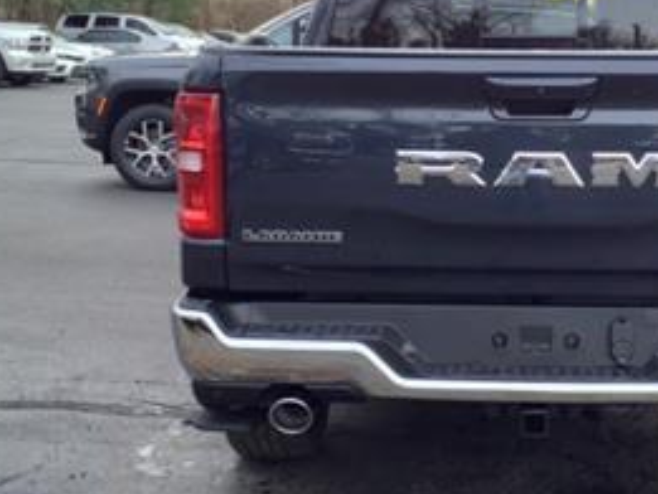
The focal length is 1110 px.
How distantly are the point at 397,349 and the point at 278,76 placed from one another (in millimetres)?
860

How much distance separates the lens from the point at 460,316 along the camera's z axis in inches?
128

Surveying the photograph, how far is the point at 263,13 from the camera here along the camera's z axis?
55406 mm

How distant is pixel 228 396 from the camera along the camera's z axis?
3443mm

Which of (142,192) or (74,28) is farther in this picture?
(74,28)

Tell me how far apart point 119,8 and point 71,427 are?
40.2 meters

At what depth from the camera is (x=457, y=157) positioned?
3178 millimetres

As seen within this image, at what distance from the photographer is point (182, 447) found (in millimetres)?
4687

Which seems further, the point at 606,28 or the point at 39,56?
the point at 39,56

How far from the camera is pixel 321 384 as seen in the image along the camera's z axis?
3.27 meters

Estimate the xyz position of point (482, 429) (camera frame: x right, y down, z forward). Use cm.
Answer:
(66, 79, 471)

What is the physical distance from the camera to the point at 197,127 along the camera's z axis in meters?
3.31

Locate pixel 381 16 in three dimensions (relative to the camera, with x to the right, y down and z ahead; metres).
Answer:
(0.22, -0.95, 4.58)

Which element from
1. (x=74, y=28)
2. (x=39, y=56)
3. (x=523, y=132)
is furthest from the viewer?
(x=74, y=28)

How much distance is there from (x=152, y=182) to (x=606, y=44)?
7.42 meters

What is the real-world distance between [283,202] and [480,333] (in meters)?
0.69

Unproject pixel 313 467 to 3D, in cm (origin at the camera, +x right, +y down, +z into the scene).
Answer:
(-5, 87, 439)

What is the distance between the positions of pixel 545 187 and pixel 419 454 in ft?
5.59

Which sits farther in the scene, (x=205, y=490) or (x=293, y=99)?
(x=205, y=490)

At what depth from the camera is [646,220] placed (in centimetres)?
311

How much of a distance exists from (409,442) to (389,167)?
1.75 m

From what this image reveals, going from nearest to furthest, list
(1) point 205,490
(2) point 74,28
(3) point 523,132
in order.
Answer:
(3) point 523,132 → (1) point 205,490 → (2) point 74,28

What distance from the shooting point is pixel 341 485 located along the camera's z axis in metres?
4.22
